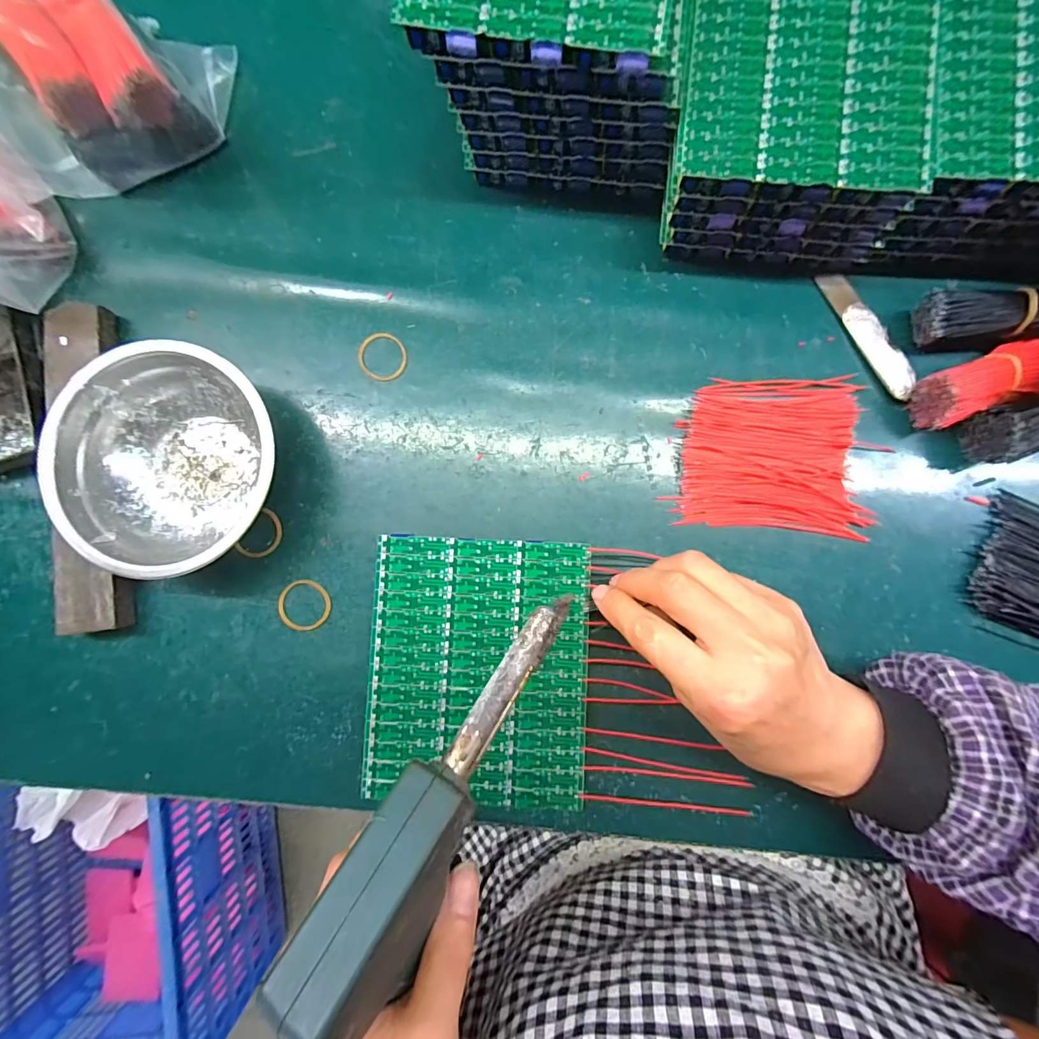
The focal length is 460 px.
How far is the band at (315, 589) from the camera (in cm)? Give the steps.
Edges: (276, 606), (332, 606)
Real size ≈ 3.4 cm
Apparent size = 332 - 276 = 56 px
Distance from the camera = focal length × real size / apparent size = 460 × 3.4 / 56 = 27.9 cm
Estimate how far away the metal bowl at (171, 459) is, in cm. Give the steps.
Edges: (156, 340), (156, 580)
Real size ≈ 14.0 cm
Apparent size = 580 - 340 = 240 px
Distance from the camera = focal length × real size / apparent size = 460 × 14.0 / 240 = 26.8 cm
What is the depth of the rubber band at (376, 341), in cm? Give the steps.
Edges: (356, 357), (408, 357)
Real size ≈ 3.3 cm
Apparent size = 408 - 356 = 52 px
Distance from the camera = focal length × real size / apparent size = 460 × 3.3 / 52 = 29.2 cm
